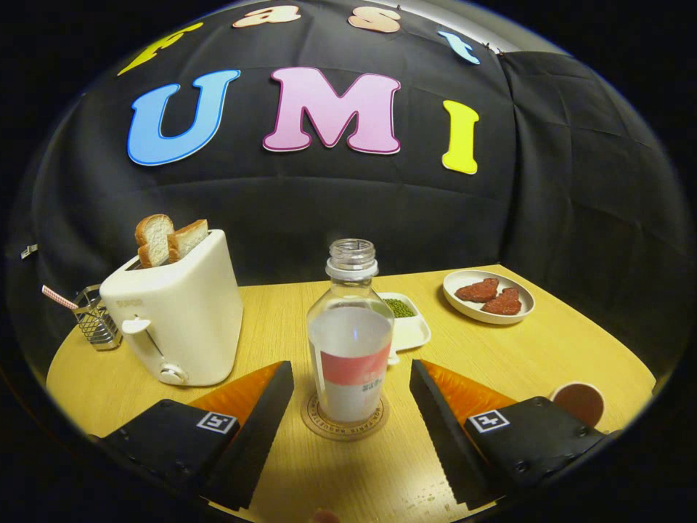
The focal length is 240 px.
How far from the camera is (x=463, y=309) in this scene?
1.255 feet

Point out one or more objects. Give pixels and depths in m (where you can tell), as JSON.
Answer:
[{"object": "cream toaster", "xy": [179, 317], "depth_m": 0.174}, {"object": "round coaster", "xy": [344, 422], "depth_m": 0.172}, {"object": "striped straw", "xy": [58, 297]}, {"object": "small wire basket", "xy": [96, 320]}, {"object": "bottle", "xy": [350, 341], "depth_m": 0.131}, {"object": "wooden table", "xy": [539, 349], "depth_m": 0.271}]

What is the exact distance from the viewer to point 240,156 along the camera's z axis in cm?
46.6

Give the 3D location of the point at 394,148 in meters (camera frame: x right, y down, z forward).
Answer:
(0.123, -0.357, 0.576)

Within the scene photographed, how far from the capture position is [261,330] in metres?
0.343

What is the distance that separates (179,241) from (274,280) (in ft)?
1.267

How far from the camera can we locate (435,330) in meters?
0.349

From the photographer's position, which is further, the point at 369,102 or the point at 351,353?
the point at 369,102

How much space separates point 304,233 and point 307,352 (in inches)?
14.40

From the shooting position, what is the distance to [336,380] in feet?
0.466

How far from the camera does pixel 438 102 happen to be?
56.1 cm

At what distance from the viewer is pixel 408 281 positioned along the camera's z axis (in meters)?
0.531

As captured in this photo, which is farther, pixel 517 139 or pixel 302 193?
pixel 517 139

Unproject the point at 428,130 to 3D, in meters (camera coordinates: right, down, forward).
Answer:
(0.236, -0.458, 0.587)

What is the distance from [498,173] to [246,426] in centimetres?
103.2

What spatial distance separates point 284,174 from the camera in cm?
51.6

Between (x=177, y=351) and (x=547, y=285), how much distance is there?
118.5 centimetres

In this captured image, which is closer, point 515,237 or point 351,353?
point 351,353
